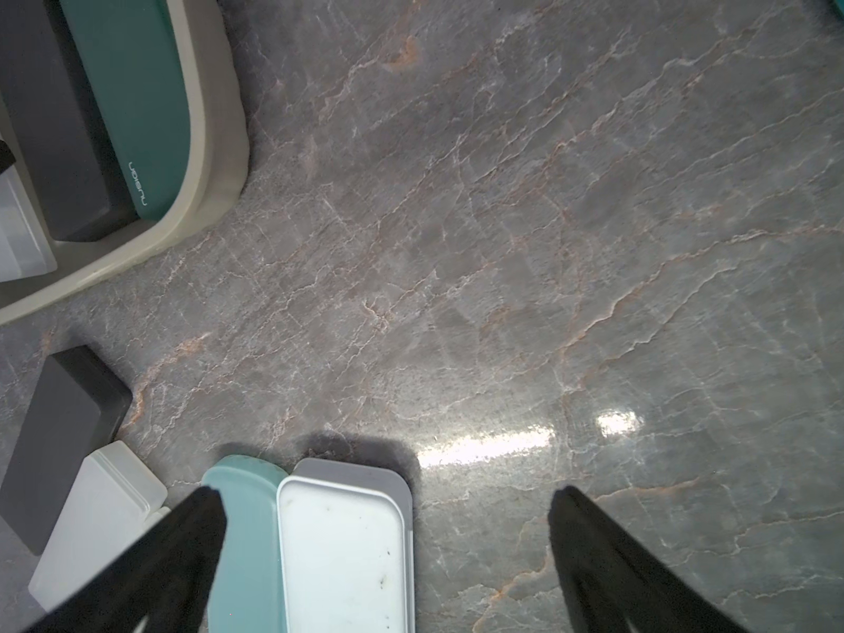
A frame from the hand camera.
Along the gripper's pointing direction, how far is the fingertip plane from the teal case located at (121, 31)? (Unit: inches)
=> 7.6 in
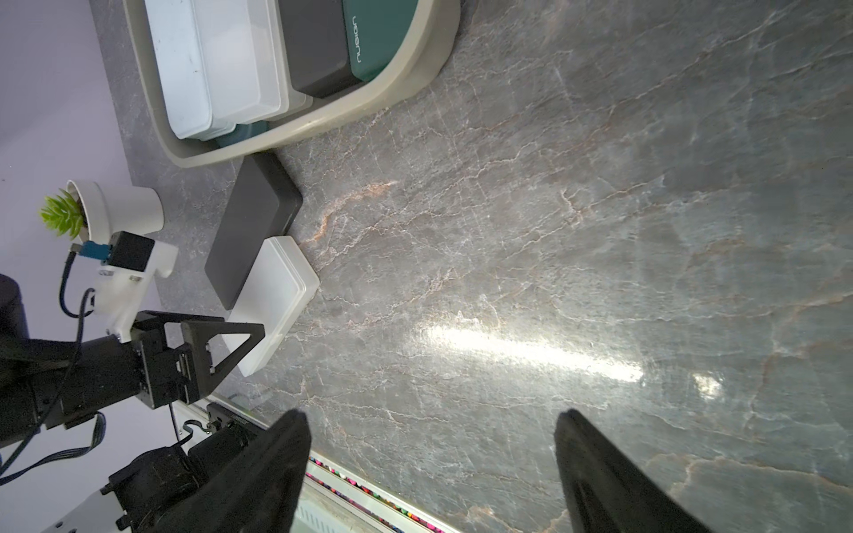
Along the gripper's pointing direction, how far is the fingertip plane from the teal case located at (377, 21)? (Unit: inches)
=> 6.8 in
